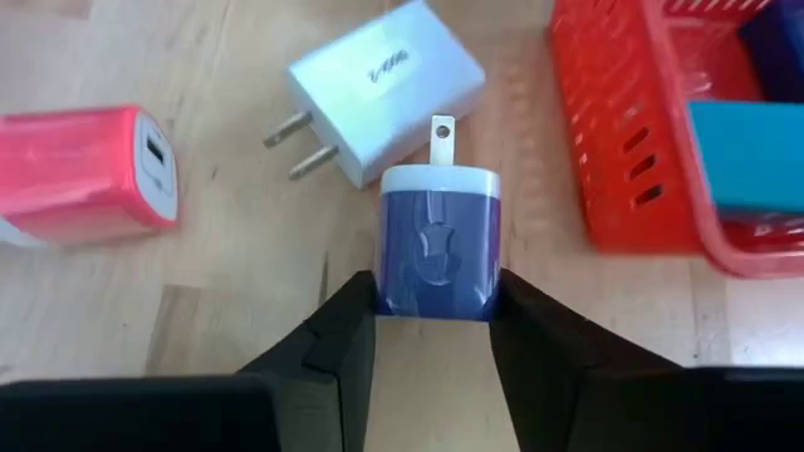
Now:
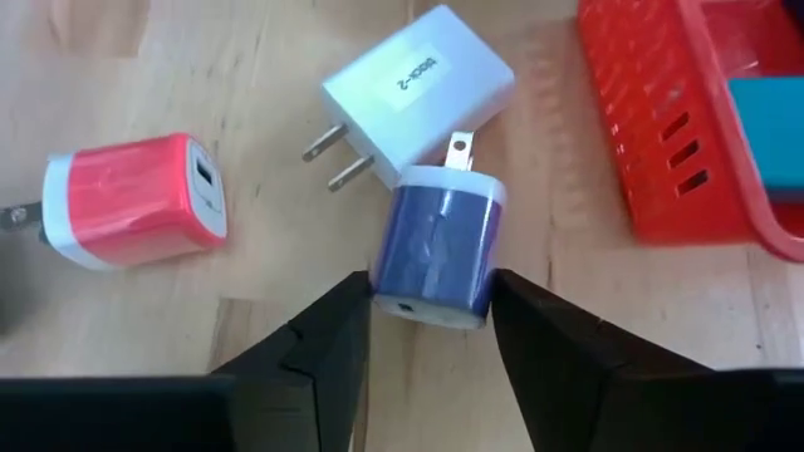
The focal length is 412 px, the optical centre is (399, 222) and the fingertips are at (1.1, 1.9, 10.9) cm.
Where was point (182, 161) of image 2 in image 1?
[131, 135]
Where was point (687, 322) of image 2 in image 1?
[635, 331]
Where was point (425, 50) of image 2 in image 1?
[398, 43]
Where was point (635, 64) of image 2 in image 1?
[601, 78]
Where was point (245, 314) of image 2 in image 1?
[192, 303]
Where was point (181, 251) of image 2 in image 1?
[124, 233]
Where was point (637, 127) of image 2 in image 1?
[600, 138]
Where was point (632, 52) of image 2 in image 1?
[600, 66]
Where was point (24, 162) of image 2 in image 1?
out of view
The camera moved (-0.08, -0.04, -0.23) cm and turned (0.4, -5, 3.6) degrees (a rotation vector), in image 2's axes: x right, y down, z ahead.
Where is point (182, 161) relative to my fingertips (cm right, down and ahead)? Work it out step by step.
Same point in image 1: (131, 135)
Lens distortion: small
Corrected for the turn = (131, 135) rotated by (-0.4, 5, -3.6) degrees = (175, 157)
Disparity in x = 175 − 182 = -7 px, too small to triangulate
Depth ≈ 10.6 cm
Right of the camera = (x − centre x) × depth / focal length = (182 − 399) × 10.6 / 412 = -5.6 cm
Down from the camera = (y − centre y) × depth / focal length = (161 − 222) × 10.6 / 412 = -1.6 cm
From the fingertips = (right, down, depth) − fingertips = (-5.6, -1.6, 10.6) − (1.1, 1.9, 10.9) = (-6.7, -3.5, -0.3) cm
Between the fingers? no
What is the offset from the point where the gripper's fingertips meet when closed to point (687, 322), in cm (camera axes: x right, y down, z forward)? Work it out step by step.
Same point in image 1: (635, 331)
Lens distortion: small
Corrected for the turn = (635, 331) rotated by (-0.4, 5, -3.6) degrees = (693, 323)
Disparity in x = 693 − 687 = 6 px, too small to triangulate
Depth ≈ 12.4 cm
Right of the camera = (x − centre x) × depth / focal length = (687 − 399) × 12.4 / 412 = 8.7 cm
Down from the camera = (y − centre y) × depth / focal length = (322 − 222) × 12.4 / 412 = 3.0 cm
From the fingertips = (right, down, depth) − fingertips = (8.7, 3.0, 12.4) − (1.1, 1.9, 10.9) = (7.6, 1.1, 1.5) cm
Between the fingers? no
